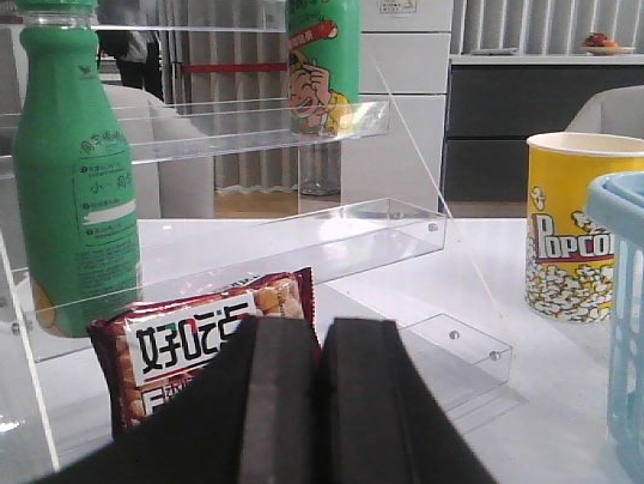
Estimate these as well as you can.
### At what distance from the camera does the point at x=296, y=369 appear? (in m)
0.094 metres

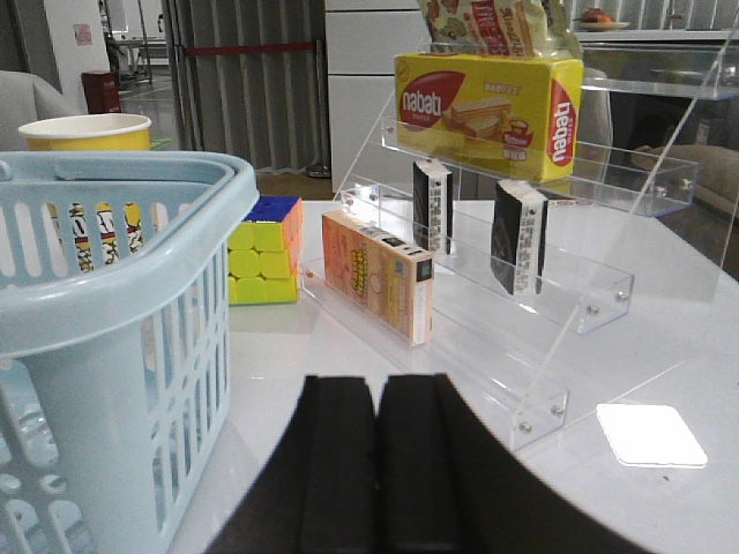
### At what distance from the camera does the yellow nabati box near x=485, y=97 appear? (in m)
0.472 metres

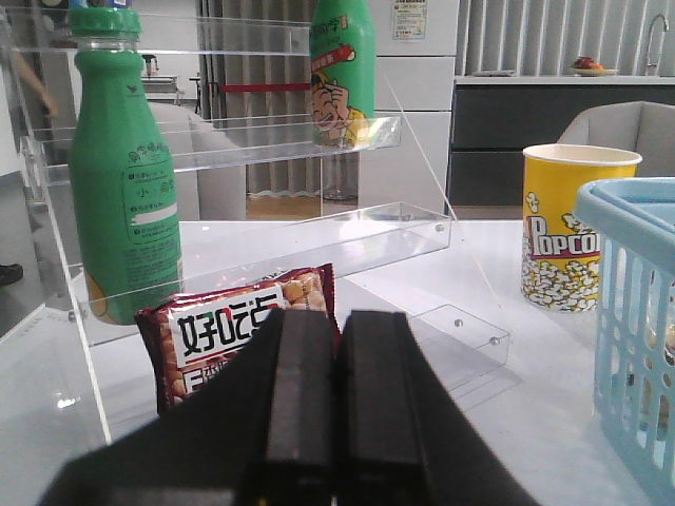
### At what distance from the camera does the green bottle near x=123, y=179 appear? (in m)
0.329 metres

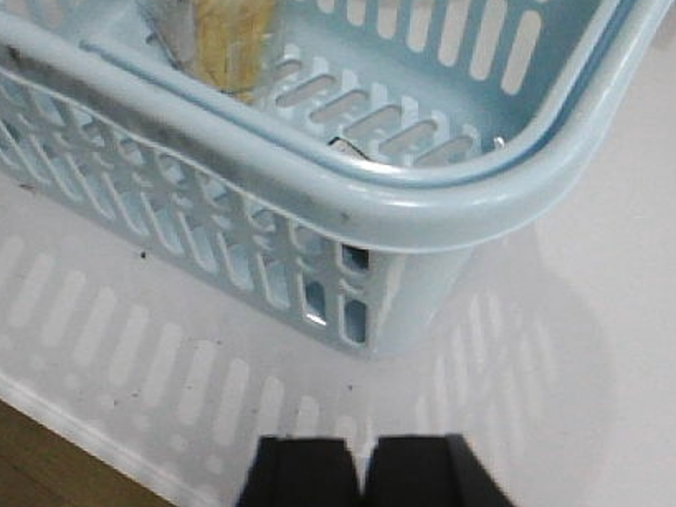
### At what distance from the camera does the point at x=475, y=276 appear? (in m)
0.413 metres

